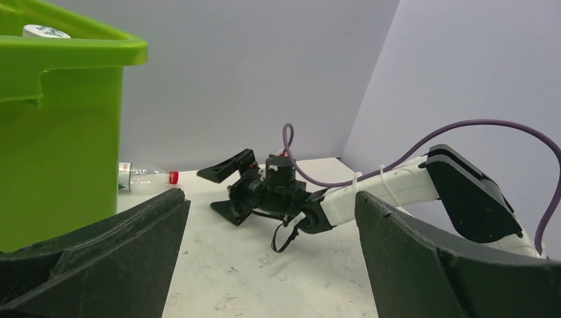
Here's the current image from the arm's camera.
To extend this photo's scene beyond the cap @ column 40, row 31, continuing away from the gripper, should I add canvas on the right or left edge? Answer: left
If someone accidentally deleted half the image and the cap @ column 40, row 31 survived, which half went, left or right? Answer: right
